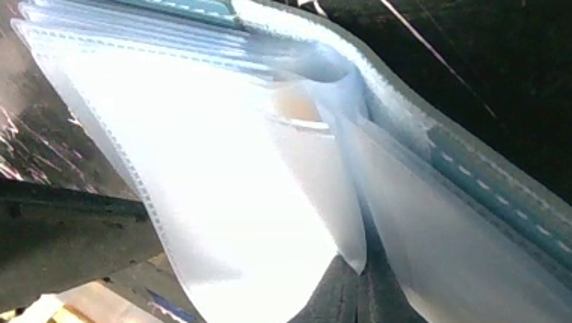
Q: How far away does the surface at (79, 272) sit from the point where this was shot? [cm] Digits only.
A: 17
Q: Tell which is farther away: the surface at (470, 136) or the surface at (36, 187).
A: surface at (36, 187)
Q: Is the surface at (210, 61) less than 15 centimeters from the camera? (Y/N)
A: Y
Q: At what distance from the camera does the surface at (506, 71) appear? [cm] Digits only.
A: 8
